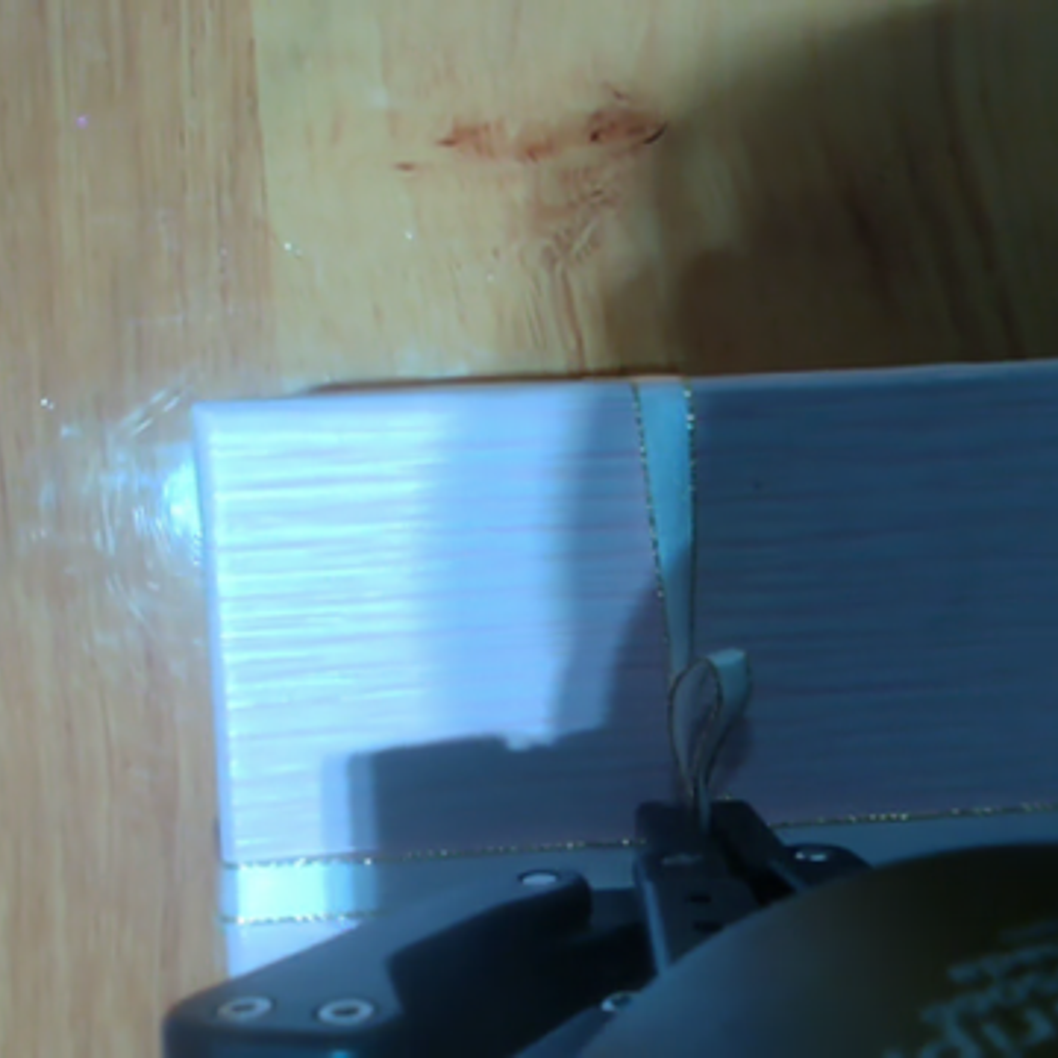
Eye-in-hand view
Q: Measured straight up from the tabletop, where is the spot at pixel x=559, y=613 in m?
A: 0.120m
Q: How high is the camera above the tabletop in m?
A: 0.309m
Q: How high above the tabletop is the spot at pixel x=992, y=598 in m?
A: 0.118m
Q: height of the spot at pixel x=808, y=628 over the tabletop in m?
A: 0.120m
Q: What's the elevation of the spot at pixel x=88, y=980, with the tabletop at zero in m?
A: 0.000m
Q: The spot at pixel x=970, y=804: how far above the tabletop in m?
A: 0.117m
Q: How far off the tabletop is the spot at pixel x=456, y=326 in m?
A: 0.000m
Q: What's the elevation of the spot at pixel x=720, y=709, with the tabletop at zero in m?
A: 0.123m
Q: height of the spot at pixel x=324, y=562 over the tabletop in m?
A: 0.118m
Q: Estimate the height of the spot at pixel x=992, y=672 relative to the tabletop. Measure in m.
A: 0.118m
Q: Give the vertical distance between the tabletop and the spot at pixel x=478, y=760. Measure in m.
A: 0.120m
